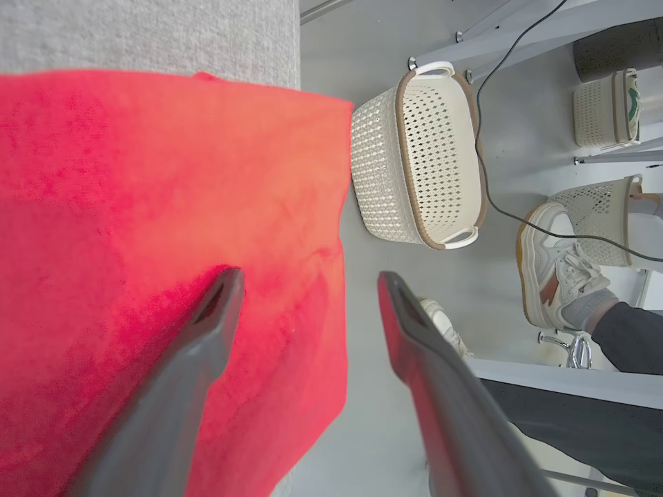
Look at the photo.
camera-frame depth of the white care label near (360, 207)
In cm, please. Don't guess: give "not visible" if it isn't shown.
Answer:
not visible
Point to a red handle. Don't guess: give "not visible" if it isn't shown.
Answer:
not visible
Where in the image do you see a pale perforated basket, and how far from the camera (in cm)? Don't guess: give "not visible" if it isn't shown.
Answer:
(421, 159), 74.6 cm
